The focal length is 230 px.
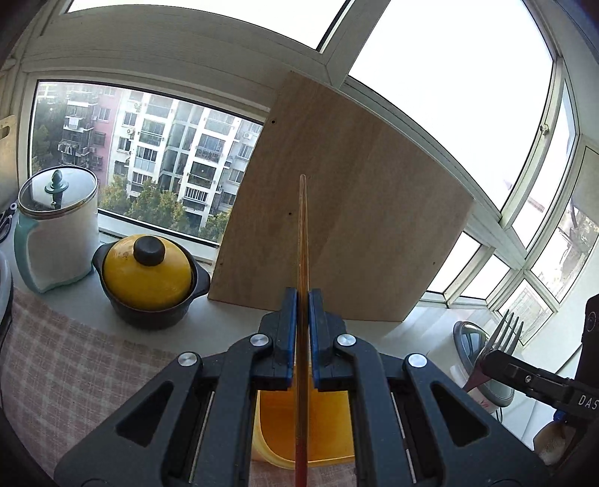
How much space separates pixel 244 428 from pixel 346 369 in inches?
1.61

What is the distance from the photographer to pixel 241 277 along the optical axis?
40.1 centimetres

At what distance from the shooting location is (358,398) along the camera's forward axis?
5.4cm

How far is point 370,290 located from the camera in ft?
1.667

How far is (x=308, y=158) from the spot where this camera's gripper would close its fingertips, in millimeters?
256

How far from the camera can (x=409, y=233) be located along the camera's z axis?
18.13 inches

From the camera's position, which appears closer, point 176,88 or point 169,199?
point 176,88

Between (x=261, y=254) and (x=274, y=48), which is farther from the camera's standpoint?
(x=261, y=254)

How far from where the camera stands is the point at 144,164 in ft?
1.230

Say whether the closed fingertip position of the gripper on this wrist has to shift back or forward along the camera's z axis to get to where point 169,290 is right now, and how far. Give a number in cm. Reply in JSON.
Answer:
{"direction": "forward", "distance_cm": 15.0}

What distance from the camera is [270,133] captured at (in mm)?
306

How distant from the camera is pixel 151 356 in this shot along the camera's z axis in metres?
0.253

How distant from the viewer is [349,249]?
17.14 inches

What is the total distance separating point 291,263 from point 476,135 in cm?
64.5

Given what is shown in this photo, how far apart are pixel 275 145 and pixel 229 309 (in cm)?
30.5

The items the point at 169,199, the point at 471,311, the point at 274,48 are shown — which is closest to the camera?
the point at 274,48

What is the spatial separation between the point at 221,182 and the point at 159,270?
8.99 inches

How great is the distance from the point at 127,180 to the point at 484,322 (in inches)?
64.80

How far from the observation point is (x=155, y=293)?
0.862 feet

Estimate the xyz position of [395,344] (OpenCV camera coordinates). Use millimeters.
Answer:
(249, 284, 523)

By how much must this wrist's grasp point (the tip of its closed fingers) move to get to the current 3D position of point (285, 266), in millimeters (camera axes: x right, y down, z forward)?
(-28, 18, 284)

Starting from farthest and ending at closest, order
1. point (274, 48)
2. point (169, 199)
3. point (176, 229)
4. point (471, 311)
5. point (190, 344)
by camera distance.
point (471, 311), point (176, 229), point (169, 199), point (190, 344), point (274, 48)

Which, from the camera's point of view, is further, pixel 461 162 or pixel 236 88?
pixel 461 162

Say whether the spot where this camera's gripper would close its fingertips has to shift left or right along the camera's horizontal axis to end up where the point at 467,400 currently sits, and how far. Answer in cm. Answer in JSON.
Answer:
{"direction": "right", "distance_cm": 5.1}

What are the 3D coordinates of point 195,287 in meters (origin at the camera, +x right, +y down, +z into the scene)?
(-0.160, 0.077, 0.320)

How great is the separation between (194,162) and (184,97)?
134 millimetres

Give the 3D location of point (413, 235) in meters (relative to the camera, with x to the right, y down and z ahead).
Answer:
(0.249, -0.004, 0.467)
